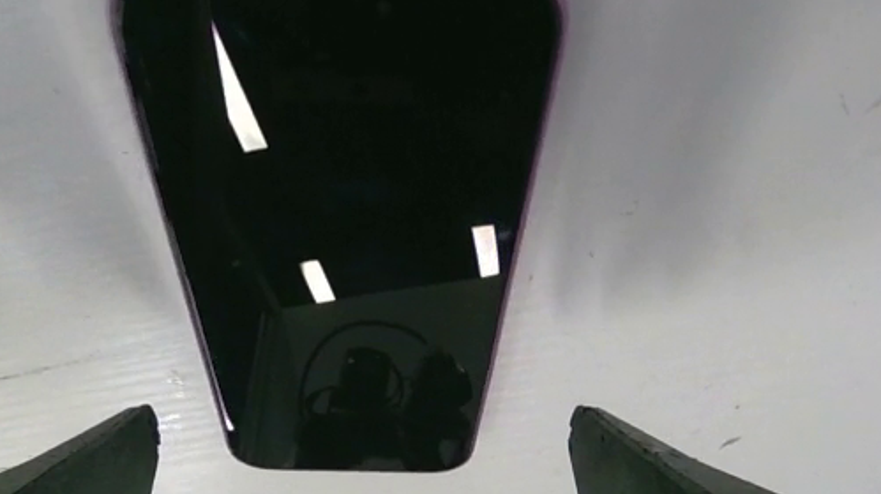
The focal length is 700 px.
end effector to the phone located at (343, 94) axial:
0.9 inches
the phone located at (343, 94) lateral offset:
0.1 inches left
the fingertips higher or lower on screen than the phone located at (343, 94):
lower
